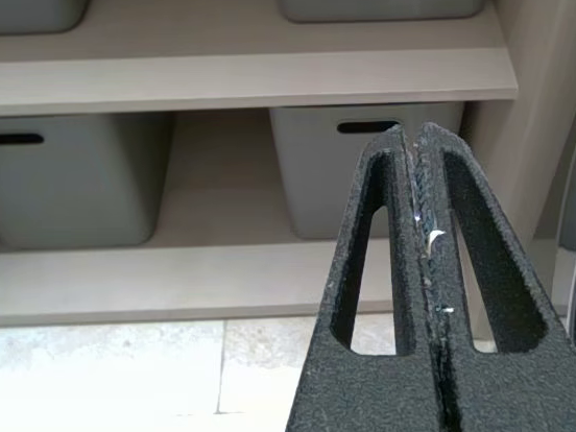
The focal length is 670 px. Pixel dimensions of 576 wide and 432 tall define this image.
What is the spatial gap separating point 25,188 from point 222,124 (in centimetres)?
37.3

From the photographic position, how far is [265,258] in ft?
3.31

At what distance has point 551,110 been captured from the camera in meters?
0.58

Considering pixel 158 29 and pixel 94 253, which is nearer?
pixel 158 29

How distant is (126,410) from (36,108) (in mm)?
441

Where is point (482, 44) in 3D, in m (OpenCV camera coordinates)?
(0.204, -0.179, 0.672)

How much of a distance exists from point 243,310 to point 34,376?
29.4 centimetres

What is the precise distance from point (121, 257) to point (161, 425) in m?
0.26

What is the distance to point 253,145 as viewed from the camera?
114.6cm

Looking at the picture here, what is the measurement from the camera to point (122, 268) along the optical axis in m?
1.02

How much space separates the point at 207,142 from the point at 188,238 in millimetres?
199

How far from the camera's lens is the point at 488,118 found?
2.438 feet

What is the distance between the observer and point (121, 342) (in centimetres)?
98.4

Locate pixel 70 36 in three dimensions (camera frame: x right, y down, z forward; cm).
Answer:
(-23.1, -19.3, 73.0)

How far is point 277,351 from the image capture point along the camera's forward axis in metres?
0.96

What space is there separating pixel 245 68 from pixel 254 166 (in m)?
0.45

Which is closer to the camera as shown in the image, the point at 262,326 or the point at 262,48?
the point at 262,48

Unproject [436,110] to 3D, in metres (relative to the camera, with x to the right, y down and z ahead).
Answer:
(0.178, -0.125, 0.777)

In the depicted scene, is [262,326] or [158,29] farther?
[262,326]

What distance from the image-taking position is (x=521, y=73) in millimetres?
618

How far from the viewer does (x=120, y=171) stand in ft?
2.97
